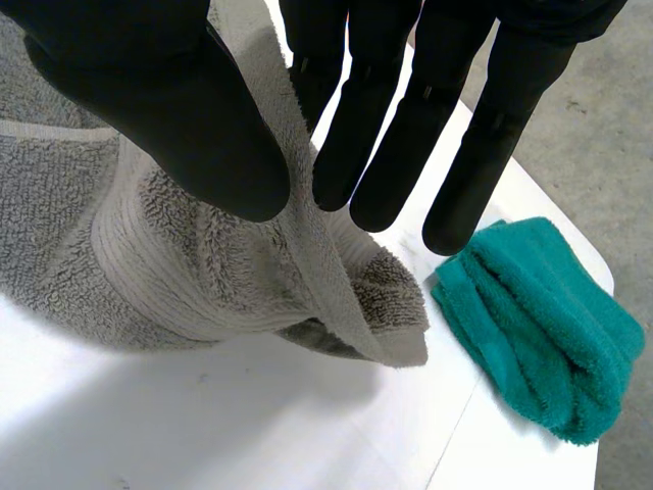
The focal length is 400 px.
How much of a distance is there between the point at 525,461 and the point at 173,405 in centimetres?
25.6

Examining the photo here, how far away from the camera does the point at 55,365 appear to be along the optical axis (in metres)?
0.17

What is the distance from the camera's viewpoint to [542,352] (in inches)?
11.62

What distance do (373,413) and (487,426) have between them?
10.2 cm

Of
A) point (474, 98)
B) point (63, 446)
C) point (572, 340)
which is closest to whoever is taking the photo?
point (63, 446)

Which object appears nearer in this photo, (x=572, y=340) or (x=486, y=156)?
(x=486, y=156)

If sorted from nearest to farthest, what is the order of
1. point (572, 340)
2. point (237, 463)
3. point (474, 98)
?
1. point (237, 463)
2. point (572, 340)
3. point (474, 98)

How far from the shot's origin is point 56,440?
162mm

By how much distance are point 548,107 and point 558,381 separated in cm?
45.1

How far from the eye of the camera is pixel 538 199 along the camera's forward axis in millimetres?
594

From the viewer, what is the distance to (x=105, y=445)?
0.17 meters

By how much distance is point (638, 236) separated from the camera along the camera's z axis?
57.9 cm

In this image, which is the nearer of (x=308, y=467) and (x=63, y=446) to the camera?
(x=63, y=446)

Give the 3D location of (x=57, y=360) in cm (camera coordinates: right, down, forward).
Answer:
(-11.7, 5.3, 17.6)

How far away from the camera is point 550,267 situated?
0.34 m

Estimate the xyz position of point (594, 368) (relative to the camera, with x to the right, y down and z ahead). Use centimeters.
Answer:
(18.2, 8.5, 26.7)

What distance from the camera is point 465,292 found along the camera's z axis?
30.3cm

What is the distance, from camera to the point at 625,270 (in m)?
0.60

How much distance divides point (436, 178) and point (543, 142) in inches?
10.67

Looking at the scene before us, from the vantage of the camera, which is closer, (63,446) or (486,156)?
(486,156)

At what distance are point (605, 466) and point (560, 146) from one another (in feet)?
2.01

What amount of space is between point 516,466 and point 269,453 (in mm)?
193

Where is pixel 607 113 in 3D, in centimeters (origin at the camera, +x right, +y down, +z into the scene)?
(39.0, -17.5, 54.5)
